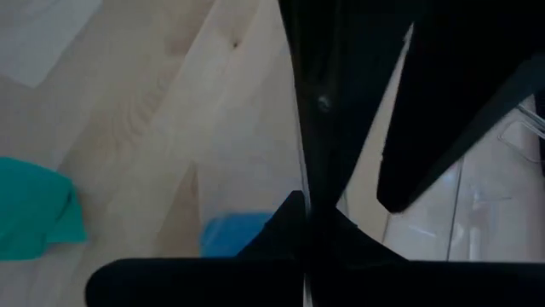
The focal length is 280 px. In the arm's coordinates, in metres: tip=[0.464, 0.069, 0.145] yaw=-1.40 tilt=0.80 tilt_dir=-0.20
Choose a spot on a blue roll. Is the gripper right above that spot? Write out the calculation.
Blue roll: pixel (232, 234)
Where the gripper would land: (302, 202)
Gap right in the image ≈ 0.003 m
Gap up in the image ≈ 0.001 m
Image right, in the arm's axes = (cos(yaw), sin(yaw)) = (cos(-1.40), sin(-1.40)) = (0.170, -0.985)
Image up, in the arm's axes = (-sin(yaw), cos(yaw)) = (0.985, 0.170)
Move = gap right × image right + gap up × image up = 0.003 × (0.170, -0.985) + 0.001 × (0.985, 0.170) = (0.001, -0.003) m
New position = tip + move = (0.464, 0.069) + (0.001, -0.003) = (0.465, 0.066) m
Length of the move = √(0.001² + (-0.003)²) = 0.003 m
Lined up (within 0.02 m)? 0.003 < 0.02, so yes
